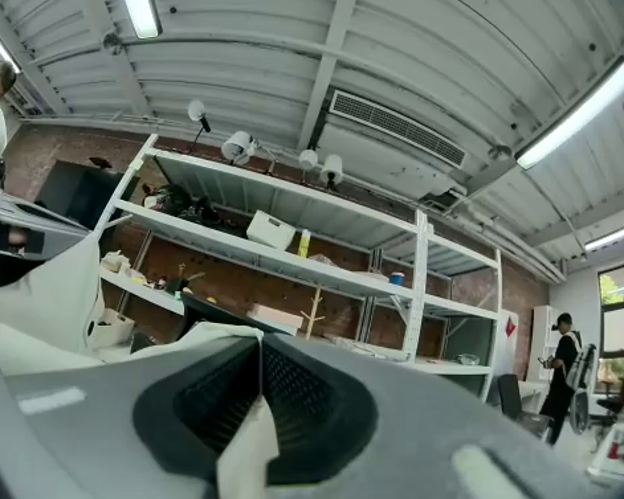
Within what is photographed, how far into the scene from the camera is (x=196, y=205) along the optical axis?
100.7 centimetres

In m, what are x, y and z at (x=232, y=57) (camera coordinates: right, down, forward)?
(-0.558, -1.584, 1.138)

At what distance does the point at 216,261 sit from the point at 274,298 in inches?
22.47

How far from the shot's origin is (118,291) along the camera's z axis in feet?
3.77

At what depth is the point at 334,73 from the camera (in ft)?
4.18

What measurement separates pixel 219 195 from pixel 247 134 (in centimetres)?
51.8

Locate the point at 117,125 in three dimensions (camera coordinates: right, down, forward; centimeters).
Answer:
(-219.2, -147.8, 136.9)

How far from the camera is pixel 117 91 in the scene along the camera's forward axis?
1238 mm

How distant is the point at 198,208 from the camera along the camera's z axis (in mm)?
982

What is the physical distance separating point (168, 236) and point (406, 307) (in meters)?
1.85

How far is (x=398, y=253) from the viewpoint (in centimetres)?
181.4

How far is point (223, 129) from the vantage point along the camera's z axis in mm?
1934

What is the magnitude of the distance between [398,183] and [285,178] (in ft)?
3.65

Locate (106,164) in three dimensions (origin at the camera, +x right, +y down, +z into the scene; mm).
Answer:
(-1704, -725, 1044)

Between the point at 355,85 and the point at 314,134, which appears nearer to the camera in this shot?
the point at 355,85

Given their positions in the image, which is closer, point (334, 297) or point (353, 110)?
point (353, 110)

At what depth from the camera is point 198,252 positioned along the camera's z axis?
148.0 centimetres

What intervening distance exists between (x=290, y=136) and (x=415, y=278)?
1796 mm

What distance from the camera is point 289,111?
167.4 centimetres

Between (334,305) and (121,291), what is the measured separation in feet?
5.92
